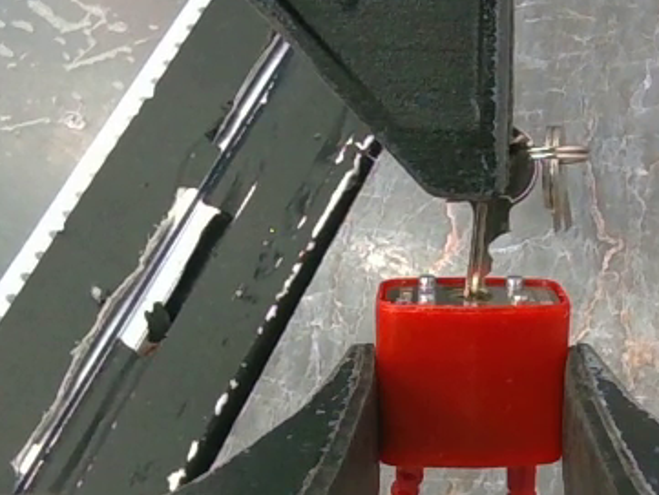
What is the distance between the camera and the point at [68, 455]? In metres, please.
0.340 m
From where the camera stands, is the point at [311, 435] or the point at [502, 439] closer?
the point at [311, 435]
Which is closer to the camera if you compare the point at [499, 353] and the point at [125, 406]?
the point at [499, 353]
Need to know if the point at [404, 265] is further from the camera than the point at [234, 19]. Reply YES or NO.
NO
